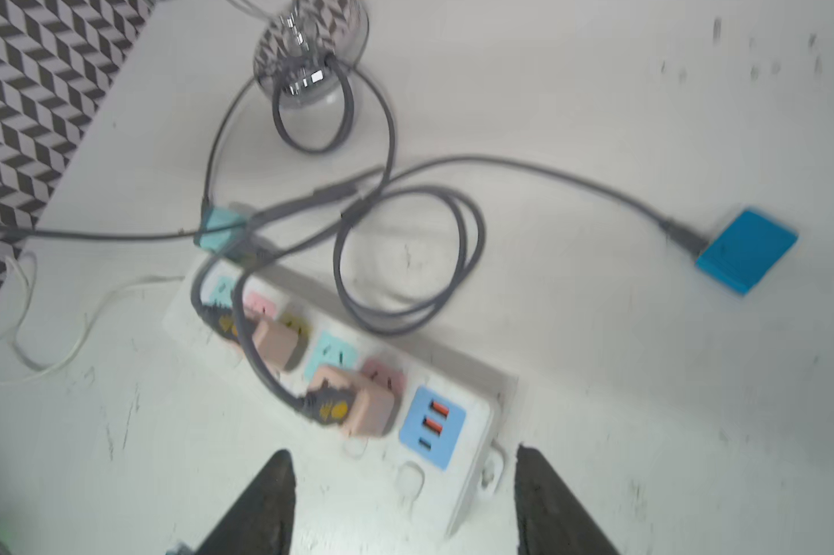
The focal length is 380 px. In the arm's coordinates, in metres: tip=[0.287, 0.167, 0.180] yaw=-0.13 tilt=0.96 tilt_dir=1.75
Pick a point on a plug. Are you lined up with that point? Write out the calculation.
Plug: at (372, 409)
Where the gripper would land if lowered vertically: (490, 451)
Offset right in the picture ≈ -0.054 m
Offset up in the picture ≈ 0.019 m
Picture right, in the arm's axes = (cos(yaw), sin(yaw)) = (cos(-0.13), sin(-0.13)) = (0.992, -0.130)
Picture up, in the arm's axes = (-sin(yaw), cos(yaw)) = (0.130, 0.992)
Move = offset right × picture right + offset up × picture up = -0.054 × (0.992, -0.130) + 0.019 × (0.130, 0.992) = (-0.051, 0.026) m
Target = tip + move = (0.287, 0.167) + (-0.051, 0.026) = (0.236, 0.193) m
Distance to move = √((-0.051)² + 0.026²) = 0.057 m
Lined up (within 0.02 m)? 0.057 ≥ 0.02, so no
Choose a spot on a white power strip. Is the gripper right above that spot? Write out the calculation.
White power strip: at (433, 476)
Where the gripper would land if lowered vertically: (490, 451)
Offset right in the picture ≈ -0.029 m
Offset up in the picture ≈ -0.012 m
Picture right, in the arm's axes = (cos(yaw), sin(yaw)) = (cos(-0.13), sin(-0.13)) = (0.992, -0.130)
Picture up, in the arm's axes = (-sin(yaw), cos(yaw)) = (0.130, 0.992)
Move = offset right × picture right + offset up × picture up = -0.029 × (0.992, -0.130) + (-0.012) × (0.130, 0.992) = (-0.030, -0.008) m
Target = tip + move = (0.287, 0.167) + (-0.030, -0.008) = (0.257, 0.159) m
Distance to move = √((-0.030)² + (-0.008)²) = 0.031 m
Lined up (within 0.02 m)? 0.031 ≥ 0.02, so no
